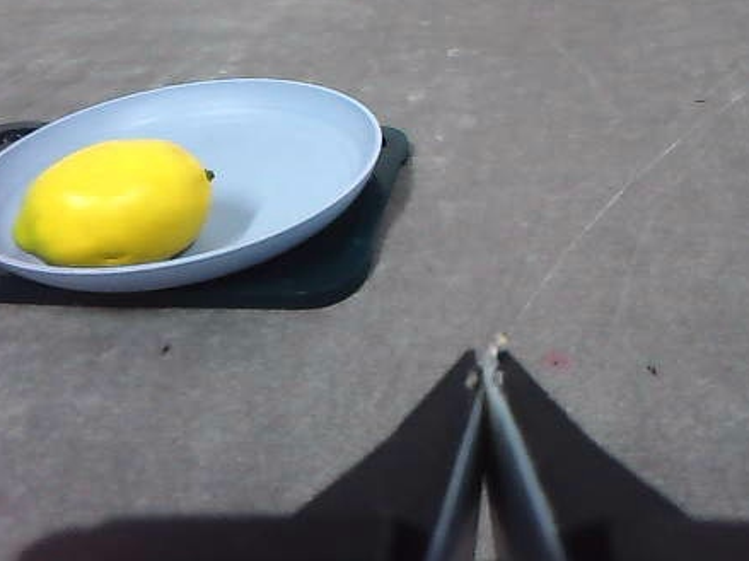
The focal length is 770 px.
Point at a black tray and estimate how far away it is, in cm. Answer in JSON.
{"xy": [323, 270], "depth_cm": 34.4}
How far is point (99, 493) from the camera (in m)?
0.256
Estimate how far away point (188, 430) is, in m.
0.278
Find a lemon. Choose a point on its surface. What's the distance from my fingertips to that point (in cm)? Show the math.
Where the fingertips would meet: at (492, 405), depth ≈ 12.3 cm
Lemon: at (118, 202), depth ≈ 31.3 cm
Forward = object depth − fingertip depth = 31.3 − 12.3 = 19.0 cm
Right of the fingertips ≈ -15.0 cm
Down from the fingertips ≈ -3.7 cm
Straight-line distance = √(forward² + right² + down²) = √(19.0² + (-15.0)² + (-3.7)²) = 24.5 cm
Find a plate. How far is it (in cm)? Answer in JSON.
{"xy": [289, 147], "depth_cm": 43.0}
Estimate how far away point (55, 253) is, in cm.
30.9
